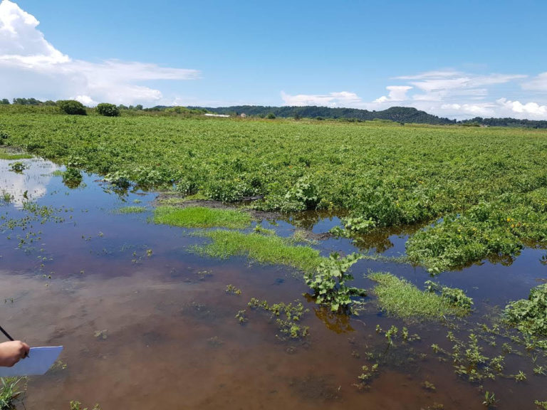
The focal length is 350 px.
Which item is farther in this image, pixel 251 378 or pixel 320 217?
pixel 320 217

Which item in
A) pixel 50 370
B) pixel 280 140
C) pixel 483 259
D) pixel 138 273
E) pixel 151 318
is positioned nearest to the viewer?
pixel 50 370

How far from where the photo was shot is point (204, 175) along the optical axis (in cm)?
1709

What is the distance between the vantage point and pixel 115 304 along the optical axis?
23.5 feet

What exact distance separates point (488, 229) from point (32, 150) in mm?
30906

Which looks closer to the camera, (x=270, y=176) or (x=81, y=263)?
(x=81, y=263)

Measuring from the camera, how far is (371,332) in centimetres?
668

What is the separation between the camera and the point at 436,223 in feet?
42.1

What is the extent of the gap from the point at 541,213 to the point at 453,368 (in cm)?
1148

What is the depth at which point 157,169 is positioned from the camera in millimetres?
19031

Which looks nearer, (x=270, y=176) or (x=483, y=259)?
(x=483, y=259)

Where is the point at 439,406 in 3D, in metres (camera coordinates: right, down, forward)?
(2.43, 2.94, 5.11)

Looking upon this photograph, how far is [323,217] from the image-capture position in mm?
13703

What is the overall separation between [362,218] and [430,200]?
430 centimetres

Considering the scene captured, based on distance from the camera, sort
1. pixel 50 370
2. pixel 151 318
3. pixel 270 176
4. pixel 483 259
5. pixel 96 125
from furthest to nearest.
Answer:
pixel 96 125 > pixel 270 176 > pixel 483 259 > pixel 151 318 > pixel 50 370

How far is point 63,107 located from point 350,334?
248ft

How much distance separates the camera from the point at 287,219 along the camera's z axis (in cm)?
1320

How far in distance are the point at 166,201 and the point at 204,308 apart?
325 inches

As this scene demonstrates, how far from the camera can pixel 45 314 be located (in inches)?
266

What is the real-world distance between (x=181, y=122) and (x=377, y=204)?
182 ft

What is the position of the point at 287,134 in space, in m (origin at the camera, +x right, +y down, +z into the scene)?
(1.76, -8.97, 44.25)

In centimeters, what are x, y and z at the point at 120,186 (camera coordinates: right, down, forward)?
(-755, -93, 1727)

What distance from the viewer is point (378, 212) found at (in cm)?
1241
